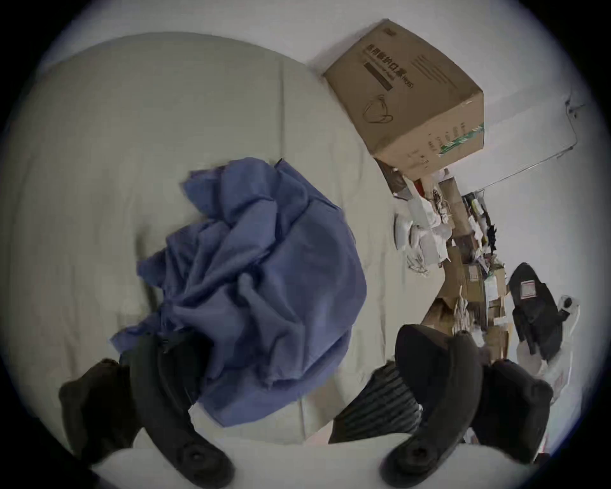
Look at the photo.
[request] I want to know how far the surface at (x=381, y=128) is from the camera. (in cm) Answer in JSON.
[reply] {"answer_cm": 53.3}
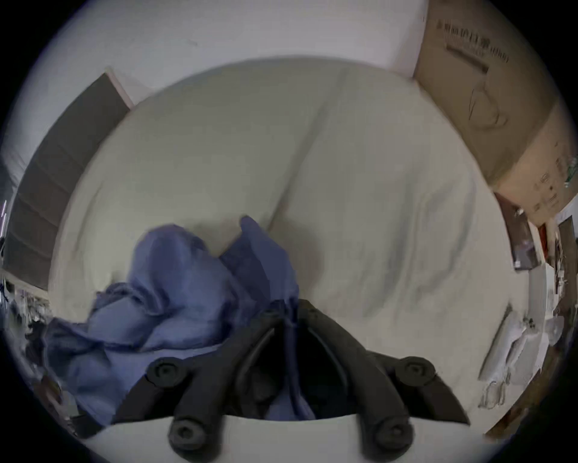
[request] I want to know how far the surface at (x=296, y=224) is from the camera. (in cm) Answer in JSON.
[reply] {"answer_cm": 16.3}
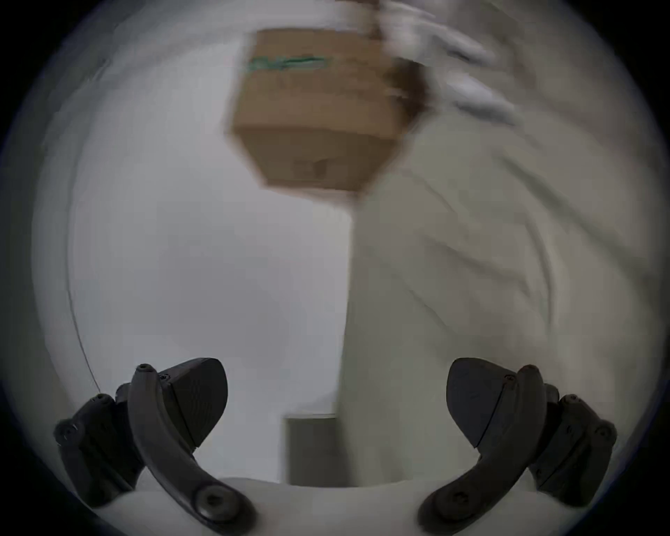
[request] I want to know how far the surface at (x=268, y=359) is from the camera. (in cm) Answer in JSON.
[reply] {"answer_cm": 108.5}
